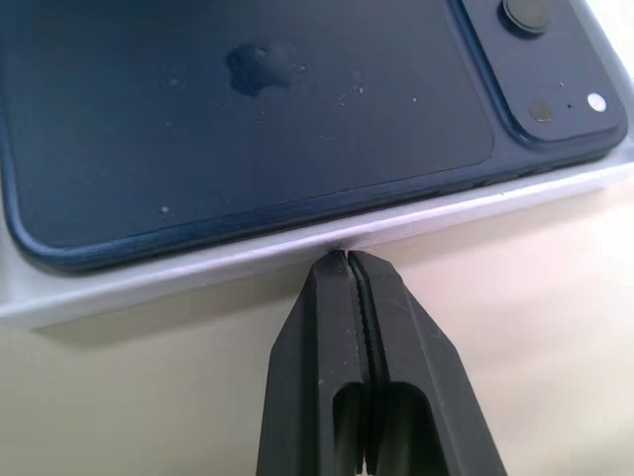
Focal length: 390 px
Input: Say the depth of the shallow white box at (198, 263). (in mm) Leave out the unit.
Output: 84
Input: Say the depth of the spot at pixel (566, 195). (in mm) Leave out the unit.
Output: 120
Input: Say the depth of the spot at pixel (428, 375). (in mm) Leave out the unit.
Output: 58
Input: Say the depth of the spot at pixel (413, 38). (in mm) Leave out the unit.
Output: 104
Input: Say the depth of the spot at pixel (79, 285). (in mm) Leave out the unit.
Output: 80
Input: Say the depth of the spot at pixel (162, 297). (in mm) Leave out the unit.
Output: 92
